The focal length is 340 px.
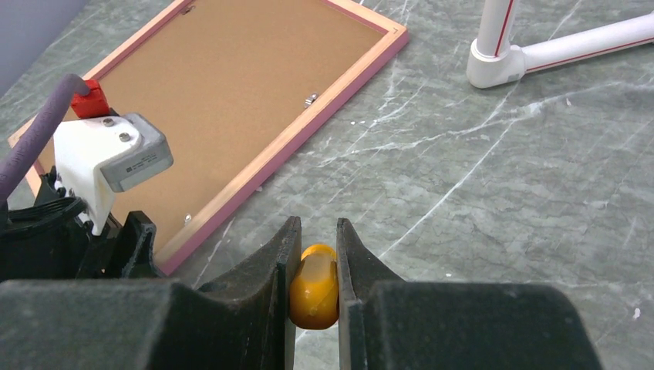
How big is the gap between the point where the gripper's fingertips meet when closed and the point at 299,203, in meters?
0.189

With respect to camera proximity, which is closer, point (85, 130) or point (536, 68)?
point (85, 130)

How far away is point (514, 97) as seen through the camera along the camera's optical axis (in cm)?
33.0

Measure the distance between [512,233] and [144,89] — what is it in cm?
47.4

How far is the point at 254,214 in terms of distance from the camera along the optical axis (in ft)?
1.122

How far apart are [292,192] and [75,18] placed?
1.848ft

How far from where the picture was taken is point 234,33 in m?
0.457

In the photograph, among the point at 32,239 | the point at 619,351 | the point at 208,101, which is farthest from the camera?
the point at 208,101

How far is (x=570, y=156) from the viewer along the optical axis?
295 millimetres

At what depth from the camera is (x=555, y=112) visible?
1.029 ft

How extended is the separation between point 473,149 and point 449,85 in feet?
0.263

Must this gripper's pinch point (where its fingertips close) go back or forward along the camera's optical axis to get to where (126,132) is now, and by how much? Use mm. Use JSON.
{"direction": "forward", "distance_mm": 54}

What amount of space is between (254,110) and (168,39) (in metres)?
0.220

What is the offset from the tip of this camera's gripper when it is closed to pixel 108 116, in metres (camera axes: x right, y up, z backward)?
(-0.137, 0.061, -0.062)

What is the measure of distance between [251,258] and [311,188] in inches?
9.57

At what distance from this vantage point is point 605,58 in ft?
1.062

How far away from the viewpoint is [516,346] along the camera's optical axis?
0.030 metres

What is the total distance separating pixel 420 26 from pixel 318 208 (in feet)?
0.821

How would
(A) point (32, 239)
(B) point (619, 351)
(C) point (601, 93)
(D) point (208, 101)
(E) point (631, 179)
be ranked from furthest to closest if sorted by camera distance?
(D) point (208, 101) → (C) point (601, 93) → (E) point (631, 179) → (B) point (619, 351) → (A) point (32, 239)

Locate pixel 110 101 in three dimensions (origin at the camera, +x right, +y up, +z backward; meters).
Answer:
(-0.308, 0.114, -0.460)

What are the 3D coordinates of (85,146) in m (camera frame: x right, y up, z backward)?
(-0.146, 0.022, -0.195)

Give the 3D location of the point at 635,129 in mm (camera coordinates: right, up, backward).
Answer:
(266, 48, -291)

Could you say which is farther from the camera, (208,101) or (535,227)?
(208,101)

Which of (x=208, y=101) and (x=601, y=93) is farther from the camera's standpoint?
(x=208, y=101)

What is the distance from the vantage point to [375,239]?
0.304 metres

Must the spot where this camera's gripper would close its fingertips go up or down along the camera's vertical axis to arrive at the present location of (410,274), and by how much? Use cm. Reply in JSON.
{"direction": "down", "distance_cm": 5.9}

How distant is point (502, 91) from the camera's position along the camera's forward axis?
0.335 meters
